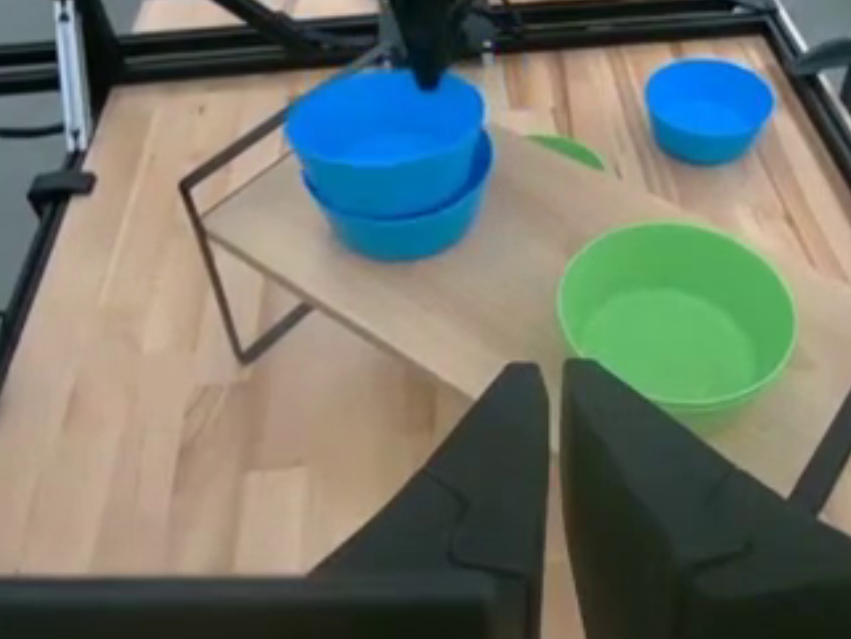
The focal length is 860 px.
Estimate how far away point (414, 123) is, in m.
0.569
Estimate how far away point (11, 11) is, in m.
2.698
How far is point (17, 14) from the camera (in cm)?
268.4
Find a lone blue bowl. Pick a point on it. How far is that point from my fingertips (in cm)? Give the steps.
Where the fingertips would meet: at (557, 395), depth ~ 10.9 cm
Lone blue bowl: at (709, 104), depth ~ 83.3 cm
Ahead = object depth - fingertip depth = 83.3 - 10.9 = 72.4 cm
Right of the fingertips ~ 21.8 cm
Down from the fingertips ~ -15.8 cm
Straight-line distance = sqrt(ahead**2 + right**2 + down**2) = sqrt(72.4**2 + 21.8**2 + (-15.8)**2) = 77.2 cm
